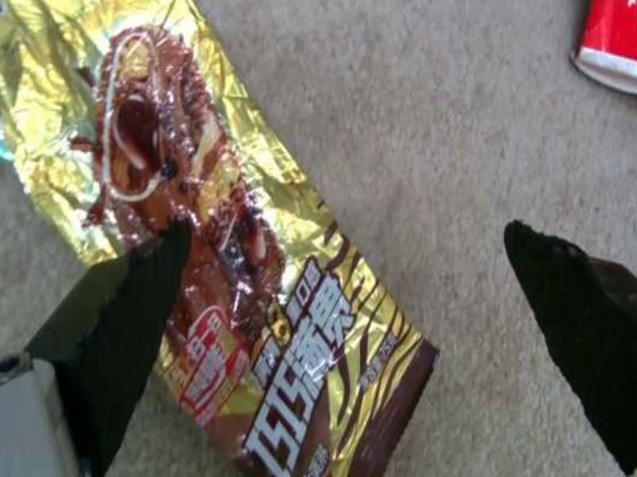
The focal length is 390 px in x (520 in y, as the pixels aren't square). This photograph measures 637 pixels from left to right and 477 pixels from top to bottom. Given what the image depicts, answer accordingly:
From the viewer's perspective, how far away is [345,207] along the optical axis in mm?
162

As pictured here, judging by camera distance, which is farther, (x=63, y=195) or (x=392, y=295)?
(x=392, y=295)

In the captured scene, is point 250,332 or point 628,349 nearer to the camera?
point 628,349

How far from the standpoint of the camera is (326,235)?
0.143 m

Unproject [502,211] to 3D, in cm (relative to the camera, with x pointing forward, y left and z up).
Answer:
(19.1, -9.1, 1.0)

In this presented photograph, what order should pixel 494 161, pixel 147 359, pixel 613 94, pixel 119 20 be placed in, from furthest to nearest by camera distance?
pixel 613 94
pixel 494 161
pixel 119 20
pixel 147 359

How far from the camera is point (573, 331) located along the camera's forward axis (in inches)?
3.65

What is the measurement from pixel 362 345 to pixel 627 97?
0.743 ft

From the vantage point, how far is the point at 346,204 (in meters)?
0.162

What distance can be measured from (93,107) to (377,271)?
4.43 inches

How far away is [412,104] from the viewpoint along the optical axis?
18.3 centimetres

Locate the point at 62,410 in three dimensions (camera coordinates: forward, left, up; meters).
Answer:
(0.070, 0.047, -0.024)

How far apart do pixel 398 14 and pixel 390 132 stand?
0.161ft

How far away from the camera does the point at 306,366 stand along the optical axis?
0.138 m

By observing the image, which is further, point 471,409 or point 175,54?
point 471,409

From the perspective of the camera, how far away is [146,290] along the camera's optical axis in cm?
9.7

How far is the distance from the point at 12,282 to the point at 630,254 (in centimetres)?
28.8

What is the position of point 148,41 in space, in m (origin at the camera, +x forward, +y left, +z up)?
(0.133, 0.059, 0.051)

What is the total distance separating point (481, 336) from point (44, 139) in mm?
176

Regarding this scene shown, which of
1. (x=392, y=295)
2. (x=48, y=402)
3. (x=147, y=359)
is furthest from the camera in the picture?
(x=392, y=295)

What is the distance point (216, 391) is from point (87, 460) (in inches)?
1.90

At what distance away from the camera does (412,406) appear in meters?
0.144

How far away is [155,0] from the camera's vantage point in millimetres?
134
